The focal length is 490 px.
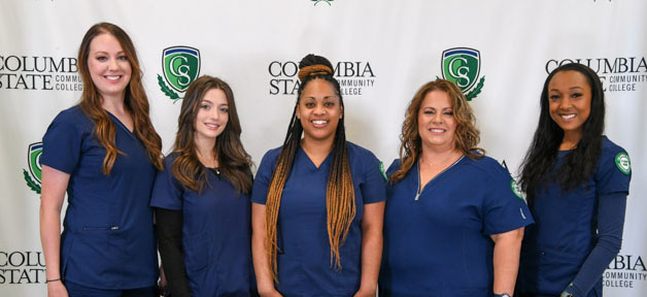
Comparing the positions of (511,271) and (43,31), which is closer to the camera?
(511,271)

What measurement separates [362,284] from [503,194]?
0.60m

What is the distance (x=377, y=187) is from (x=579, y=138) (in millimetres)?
784

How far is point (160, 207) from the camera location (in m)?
1.72

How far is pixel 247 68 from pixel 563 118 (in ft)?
4.91

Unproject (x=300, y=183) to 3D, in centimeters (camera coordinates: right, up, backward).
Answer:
(-8, -12, -178)

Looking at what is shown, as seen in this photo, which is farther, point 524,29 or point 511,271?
point 524,29

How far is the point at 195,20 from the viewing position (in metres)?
2.53

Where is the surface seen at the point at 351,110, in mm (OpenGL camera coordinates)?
(148, 196, -2584)

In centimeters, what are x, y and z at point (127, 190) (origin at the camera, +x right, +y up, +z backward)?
(-68, -14, -171)

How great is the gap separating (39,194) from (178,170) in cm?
126

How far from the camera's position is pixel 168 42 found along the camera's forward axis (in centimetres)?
254

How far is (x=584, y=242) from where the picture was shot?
1.77m

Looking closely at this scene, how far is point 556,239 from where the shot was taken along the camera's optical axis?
1.80m

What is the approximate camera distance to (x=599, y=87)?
1.80 metres

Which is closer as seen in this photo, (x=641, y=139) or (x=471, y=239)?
(x=471, y=239)

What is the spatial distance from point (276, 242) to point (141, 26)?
1.44 metres

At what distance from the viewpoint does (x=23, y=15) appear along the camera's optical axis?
8.20 ft

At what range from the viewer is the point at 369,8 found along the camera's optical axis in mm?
2525

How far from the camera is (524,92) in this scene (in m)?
2.54

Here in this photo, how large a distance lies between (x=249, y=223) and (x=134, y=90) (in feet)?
2.14
